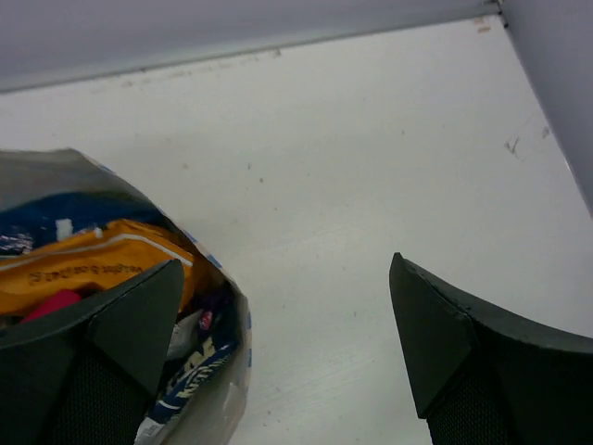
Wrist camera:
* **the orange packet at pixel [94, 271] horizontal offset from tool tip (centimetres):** 13.9 to the left
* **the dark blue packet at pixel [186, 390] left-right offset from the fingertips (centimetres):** 8.4 to the left
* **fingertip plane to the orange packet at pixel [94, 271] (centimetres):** 6.6
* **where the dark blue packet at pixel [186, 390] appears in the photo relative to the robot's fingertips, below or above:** below
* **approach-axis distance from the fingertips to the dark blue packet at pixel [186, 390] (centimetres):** 1.2
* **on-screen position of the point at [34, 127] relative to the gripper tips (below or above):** above
